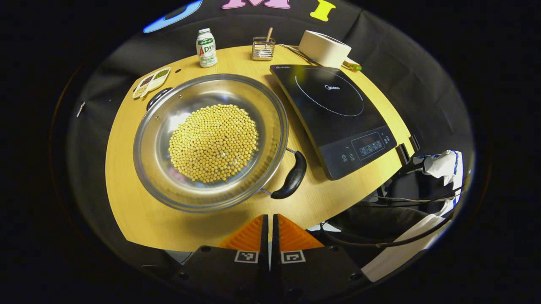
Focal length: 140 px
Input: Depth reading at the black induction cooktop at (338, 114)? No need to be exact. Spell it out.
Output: twenty-six centimetres
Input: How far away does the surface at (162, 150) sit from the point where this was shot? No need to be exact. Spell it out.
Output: twenty-one centimetres
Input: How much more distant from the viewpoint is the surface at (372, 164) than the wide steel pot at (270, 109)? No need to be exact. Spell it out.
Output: five centimetres
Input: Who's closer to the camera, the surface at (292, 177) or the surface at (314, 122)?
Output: the surface at (292, 177)
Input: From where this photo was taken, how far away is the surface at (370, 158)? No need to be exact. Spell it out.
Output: twenty-three centimetres
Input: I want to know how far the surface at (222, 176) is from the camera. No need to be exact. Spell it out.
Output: twenty-three centimetres
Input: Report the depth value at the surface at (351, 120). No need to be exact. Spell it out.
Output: twenty-five centimetres
